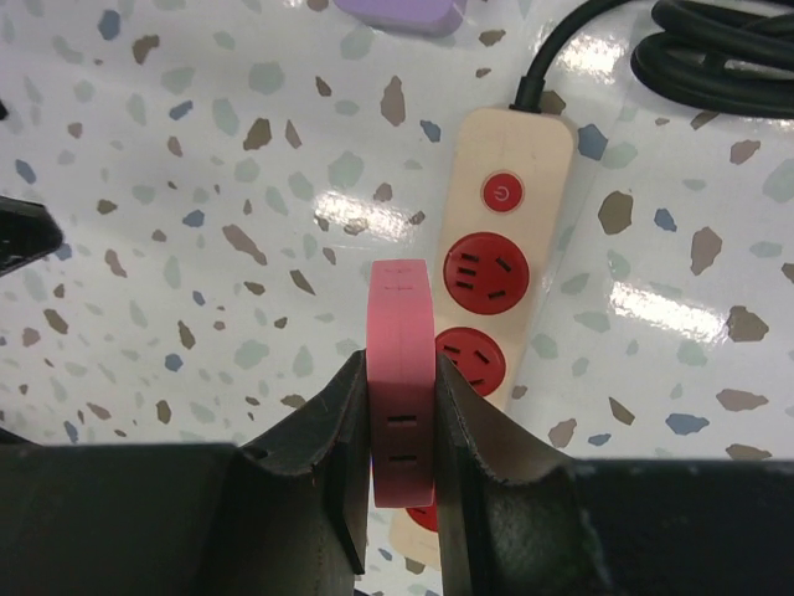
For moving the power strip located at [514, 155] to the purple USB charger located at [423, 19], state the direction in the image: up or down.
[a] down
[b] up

b

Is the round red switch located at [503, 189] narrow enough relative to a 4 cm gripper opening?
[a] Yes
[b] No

a

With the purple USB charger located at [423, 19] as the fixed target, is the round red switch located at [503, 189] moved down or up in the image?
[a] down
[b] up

b

